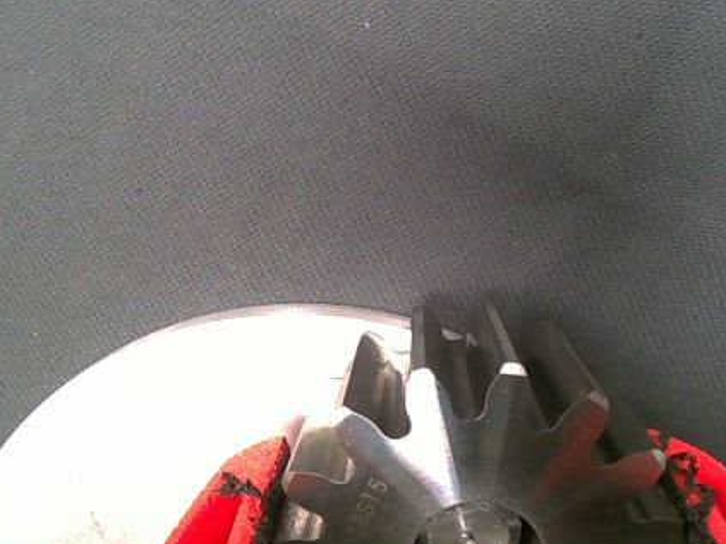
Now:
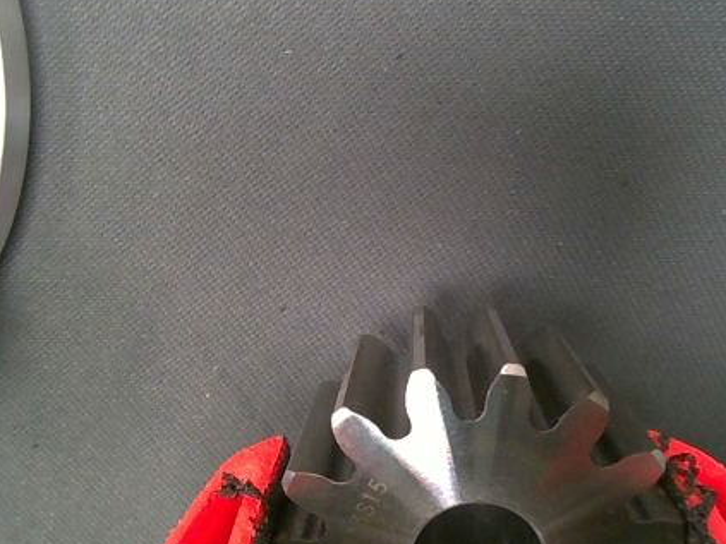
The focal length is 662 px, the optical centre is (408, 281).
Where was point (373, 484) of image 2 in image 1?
moved
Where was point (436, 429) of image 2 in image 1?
moved
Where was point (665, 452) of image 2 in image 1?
on the gripper
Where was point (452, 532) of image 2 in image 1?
moved
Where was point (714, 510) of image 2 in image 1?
on the gripper
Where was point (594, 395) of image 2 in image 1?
on the gripper
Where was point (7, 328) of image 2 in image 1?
out of view
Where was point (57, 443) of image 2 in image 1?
out of view
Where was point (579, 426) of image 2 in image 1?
on the gripper
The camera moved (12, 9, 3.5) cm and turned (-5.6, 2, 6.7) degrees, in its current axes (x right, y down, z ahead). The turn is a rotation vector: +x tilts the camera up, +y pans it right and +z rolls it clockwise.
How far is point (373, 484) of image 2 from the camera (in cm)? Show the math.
Same point in image 1: it moved, so can't triangulate
Depth by eye: about 7.5 cm
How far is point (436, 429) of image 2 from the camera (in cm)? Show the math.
Same point in image 1: it moved, so can't triangulate
Depth by eye: about 7.4 cm
